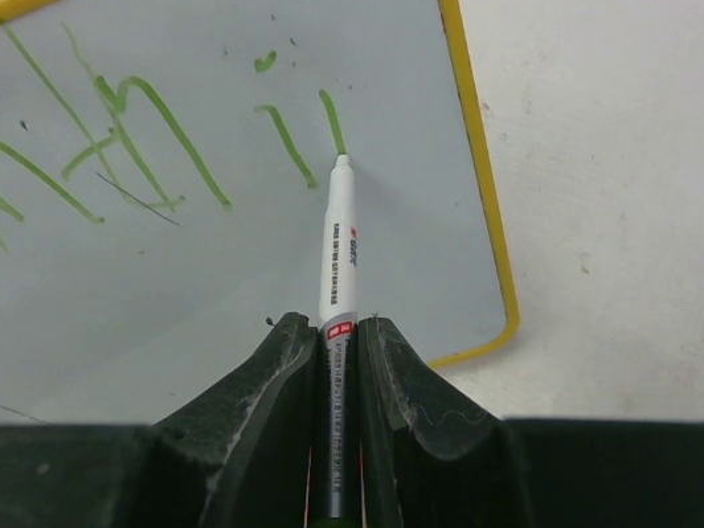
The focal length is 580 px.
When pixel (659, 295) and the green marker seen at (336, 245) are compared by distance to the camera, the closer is the green marker seen at (336, 245).
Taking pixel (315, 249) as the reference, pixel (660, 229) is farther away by 0.08 metres.
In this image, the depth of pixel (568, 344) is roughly 0.29 metres.
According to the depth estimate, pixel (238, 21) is 0.17 metres from the camera.
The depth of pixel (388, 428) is 0.08 metres.
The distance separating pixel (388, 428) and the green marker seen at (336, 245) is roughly 0.09 metres.
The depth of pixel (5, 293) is 0.22 metres.
